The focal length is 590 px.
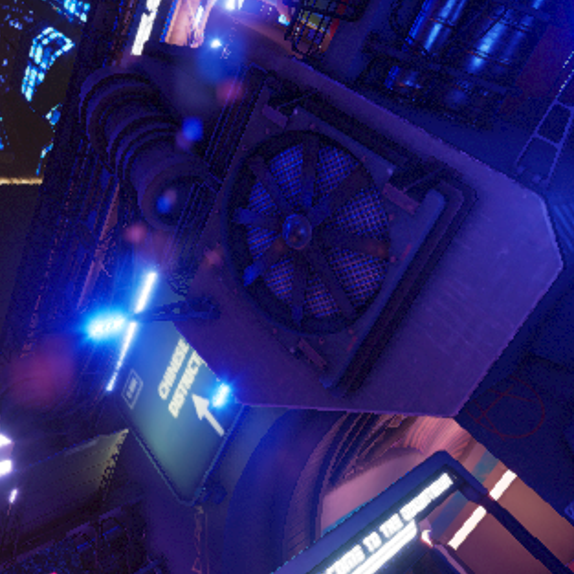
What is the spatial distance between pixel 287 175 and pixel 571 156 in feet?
21.7

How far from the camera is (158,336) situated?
22.7 m

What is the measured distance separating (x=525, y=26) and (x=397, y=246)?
5.55 metres

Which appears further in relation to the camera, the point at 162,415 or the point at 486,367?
the point at 162,415

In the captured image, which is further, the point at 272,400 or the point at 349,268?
the point at 272,400

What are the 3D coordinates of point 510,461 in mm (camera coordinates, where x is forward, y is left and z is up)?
(16043, -4978, -3810)

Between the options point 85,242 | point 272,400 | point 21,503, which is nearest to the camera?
point 272,400

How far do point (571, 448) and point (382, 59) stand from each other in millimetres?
9427

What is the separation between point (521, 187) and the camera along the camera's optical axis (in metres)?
9.53

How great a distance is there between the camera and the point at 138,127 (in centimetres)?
1907

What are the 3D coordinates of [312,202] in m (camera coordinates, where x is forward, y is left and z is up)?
(11.03, -0.42, 1.61)

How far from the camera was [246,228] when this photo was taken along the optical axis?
1245cm

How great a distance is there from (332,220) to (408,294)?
1.77 m

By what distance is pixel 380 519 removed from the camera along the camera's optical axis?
10.9m

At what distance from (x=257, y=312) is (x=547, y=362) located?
5467 mm

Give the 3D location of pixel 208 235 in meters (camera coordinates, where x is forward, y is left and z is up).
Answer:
(12.47, 1.72, 1.13)

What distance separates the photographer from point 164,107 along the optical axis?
68.4ft

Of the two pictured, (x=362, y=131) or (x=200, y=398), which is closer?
(x=362, y=131)

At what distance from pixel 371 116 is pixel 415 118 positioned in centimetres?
91

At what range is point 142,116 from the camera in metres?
19.1

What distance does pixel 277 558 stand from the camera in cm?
2521

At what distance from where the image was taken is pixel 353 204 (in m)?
10.7

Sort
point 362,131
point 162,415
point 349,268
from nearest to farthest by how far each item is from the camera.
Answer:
point 362,131, point 349,268, point 162,415
